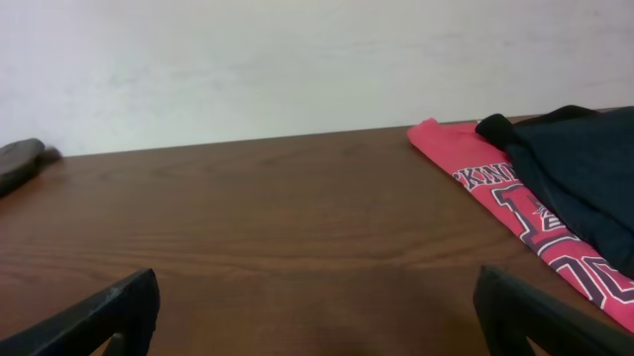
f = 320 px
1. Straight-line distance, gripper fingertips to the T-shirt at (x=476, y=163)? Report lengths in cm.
Distance is 42.8 centimetres.
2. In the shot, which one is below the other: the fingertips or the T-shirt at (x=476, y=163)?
In the shot, the fingertips are below the T-shirt at (x=476, y=163).
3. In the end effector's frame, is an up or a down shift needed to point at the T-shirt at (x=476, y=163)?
To aim directly at the T-shirt at (x=476, y=163), the end effector must shift, in its own frame, down.
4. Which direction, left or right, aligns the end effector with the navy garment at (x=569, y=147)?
The navy garment at (x=569, y=147)? right.
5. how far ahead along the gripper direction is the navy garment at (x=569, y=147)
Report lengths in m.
About 0.298 metres.
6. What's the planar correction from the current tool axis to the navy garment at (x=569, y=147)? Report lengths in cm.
It's 30.9 centimetres right and 5.8 centimetres down in the gripper's frame.
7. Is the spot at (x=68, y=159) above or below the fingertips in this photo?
The spot at (x=68, y=159) appears above the fingertips in the photo.
